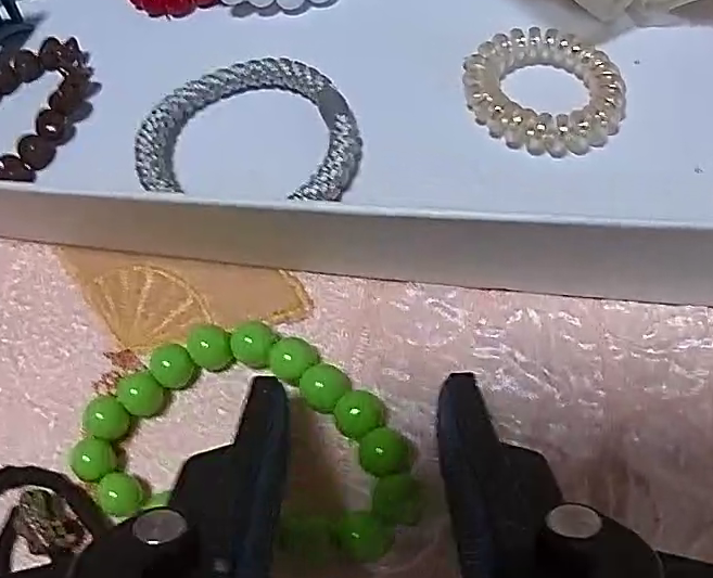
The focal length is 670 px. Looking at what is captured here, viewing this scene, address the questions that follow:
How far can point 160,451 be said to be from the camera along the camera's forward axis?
132mm

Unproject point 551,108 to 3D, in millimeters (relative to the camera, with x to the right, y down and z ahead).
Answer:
(51, -46, 163)

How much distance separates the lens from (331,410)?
131 millimetres

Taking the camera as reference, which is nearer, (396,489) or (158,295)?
(396,489)

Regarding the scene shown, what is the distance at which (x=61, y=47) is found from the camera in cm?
19.4

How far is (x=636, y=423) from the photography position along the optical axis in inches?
4.78

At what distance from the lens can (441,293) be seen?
143mm

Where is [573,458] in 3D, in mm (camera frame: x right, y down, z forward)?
(41, 33, 120)

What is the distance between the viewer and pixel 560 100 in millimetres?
164

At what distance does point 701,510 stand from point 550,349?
0.045 meters

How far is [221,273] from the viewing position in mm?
152

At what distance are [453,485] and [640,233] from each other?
0.054m

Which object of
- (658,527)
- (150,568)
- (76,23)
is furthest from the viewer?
(76,23)

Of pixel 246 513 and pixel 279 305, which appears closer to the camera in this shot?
pixel 246 513

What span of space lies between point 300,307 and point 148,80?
95 mm

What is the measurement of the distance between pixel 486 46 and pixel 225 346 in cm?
10.6

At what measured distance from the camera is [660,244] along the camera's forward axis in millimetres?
113

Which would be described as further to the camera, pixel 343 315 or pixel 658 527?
pixel 343 315

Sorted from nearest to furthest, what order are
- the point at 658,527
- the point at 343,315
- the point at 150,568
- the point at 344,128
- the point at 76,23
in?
the point at 150,568 → the point at 658,527 → the point at 343,315 → the point at 344,128 → the point at 76,23

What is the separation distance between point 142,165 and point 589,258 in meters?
0.112

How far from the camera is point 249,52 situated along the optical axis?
0.189 m

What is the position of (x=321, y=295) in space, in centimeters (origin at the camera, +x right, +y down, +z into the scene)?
(-0.8, 0.1, 14.6)

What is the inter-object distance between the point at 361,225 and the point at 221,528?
0.207 ft
